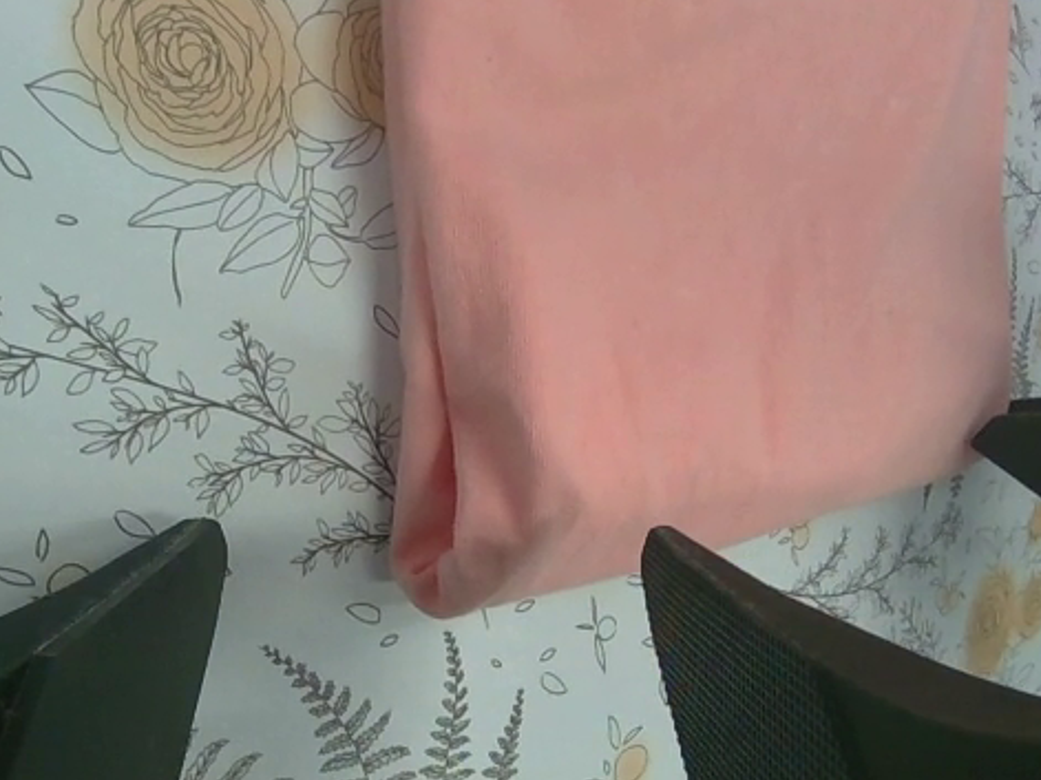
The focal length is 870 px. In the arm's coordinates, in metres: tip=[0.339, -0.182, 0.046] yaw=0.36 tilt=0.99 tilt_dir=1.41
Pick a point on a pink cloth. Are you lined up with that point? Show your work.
Pink cloth: pixel (699, 131)
Spot straight below the gripper: (339, 521)
Offset right in the picture ≈ 0.079 m
Offset up in the picture ≈ 0.083 m
Picture right, in the arm's axes = (cos(yaw), sin(yaw)) = (cos(0.36), sin(0.36)) = (0.936, 0.352)
Picture up, in the arm's axes = (-sin(yaw), cos(yaw)) = (-0.352, 0.936)
Move = offset right × picture right + offset up × picture up = 0.079 × (0.936, 0.352) + 0.083 × (-0.352, 0.936) = (0.045, 0.105) m
New position = tip + move = (0.339, -0.182) + (0.045, 0.105) = (0.384, -0.077) m
Distance to move = √(0.045² + 0.105²) = 0.114 m
Lined up (within 0.02 m)? 0.114 ≥ 0.02, so no
